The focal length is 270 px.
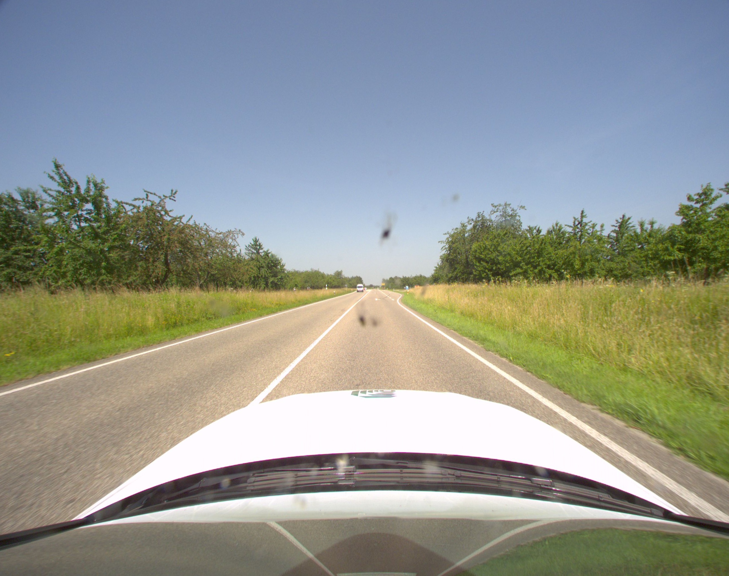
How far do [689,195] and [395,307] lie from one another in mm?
17207

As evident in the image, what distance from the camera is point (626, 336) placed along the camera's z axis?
536 centimetres

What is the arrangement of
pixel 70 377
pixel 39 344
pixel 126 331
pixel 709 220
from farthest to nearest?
pixel 709 220, pixel 126 331, pixel 39 344, pixel 70 377

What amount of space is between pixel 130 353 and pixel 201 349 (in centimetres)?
157

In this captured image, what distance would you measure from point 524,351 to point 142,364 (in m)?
7.97

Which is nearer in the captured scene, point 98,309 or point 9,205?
point 98,309

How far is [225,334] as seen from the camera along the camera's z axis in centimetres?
927

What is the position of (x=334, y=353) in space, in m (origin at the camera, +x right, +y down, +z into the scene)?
(-0.81, 1.52, 6.31)

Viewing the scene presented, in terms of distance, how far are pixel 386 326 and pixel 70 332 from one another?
9.53 meters

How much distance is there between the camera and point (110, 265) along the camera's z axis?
16754mm

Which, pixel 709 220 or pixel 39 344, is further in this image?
pixel 709 220

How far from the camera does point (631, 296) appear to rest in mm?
8029

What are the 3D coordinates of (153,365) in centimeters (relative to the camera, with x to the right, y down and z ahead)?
(-439, 159, 554)

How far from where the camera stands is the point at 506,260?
27.2 metres

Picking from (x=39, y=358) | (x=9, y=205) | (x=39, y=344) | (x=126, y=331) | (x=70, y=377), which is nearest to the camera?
(x=70, y=377)

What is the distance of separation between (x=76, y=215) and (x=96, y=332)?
12918 mm

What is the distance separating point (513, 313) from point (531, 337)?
2052mm

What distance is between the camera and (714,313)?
17.2ft

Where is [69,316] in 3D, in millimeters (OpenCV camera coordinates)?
(-8710, 875, 7913)

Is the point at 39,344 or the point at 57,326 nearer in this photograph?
the point at 39,344

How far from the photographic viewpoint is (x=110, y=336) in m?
8.70

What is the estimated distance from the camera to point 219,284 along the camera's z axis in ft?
127

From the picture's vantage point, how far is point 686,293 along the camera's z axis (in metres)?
6.23
